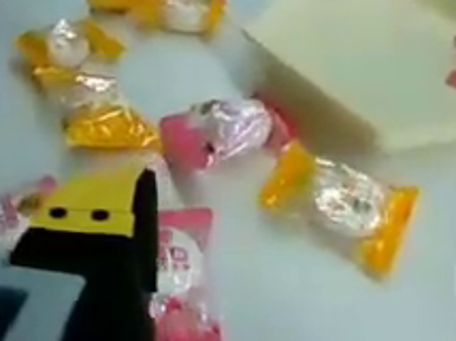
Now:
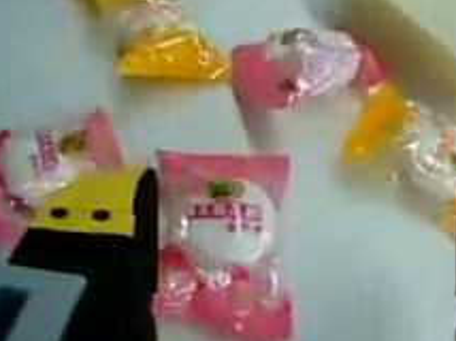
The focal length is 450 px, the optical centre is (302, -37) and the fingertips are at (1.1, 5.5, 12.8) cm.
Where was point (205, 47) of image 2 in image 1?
[136, 120]
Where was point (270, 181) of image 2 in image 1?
[195, 229]
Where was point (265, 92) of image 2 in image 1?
[189, 156]
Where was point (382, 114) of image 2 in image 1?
[292, 168]
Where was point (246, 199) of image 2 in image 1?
[175, 243]
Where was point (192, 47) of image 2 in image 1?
[125, 120]
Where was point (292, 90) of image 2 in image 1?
[212, 153]
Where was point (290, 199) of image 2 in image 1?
[214, 243]
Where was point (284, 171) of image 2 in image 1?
[207, 220]
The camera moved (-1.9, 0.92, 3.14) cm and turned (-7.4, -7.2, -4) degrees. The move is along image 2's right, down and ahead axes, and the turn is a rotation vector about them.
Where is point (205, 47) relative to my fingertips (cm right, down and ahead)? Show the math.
Same point in image 1: (136, 120)
Lens distortion: too large to triangulate
Depth by eye ~ 20.1 cm
Right of the camera ~ -4.4 cm
Down from the camera ~ 3.9 cm
Offset = (right, down, depth) - fingertips = (-4.4, 3.9, 20.1) - (1.1, 5.5, 12.8) = (-5.5, -1.6, 7.3) cm
Is that point where the fingertips would close? no
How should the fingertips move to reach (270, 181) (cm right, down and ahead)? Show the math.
Same point in image 1: (195, 229)
Lens distortion: too large to triangulate
Depth by eye ~ 14.7 cm
Right of the camera ~ -1.1 cm
Down from the camera ~ 7.8 cm
Offset = (right, down, depth) - fingertips = (-1.1, 7.8, 14.7) - (1.1, 5.5, 12.8) = (-2.2, 2.3, 1.9) cm
Is that point where the fingertips would close? no
